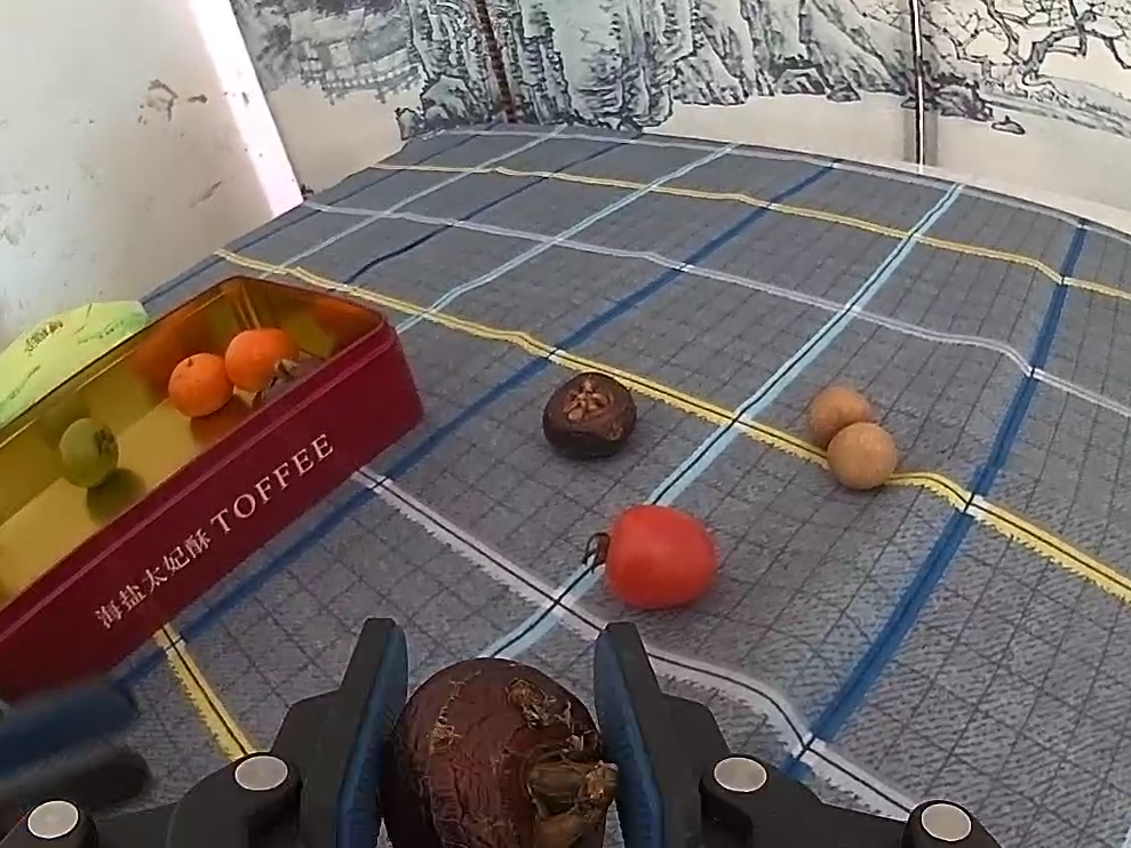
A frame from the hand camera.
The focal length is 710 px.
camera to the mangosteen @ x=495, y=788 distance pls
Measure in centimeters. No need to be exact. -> Estimated at 9 cm.
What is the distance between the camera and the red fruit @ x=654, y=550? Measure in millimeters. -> About 204 mm from the camera.
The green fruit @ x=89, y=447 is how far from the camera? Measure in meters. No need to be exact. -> The camera is 0.33 m from the green fruit @ x=89, y=447.
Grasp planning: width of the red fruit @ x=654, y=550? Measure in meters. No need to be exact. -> Probably around 0.03 m.
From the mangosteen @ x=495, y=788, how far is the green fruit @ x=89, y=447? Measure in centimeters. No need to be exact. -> 33 cm
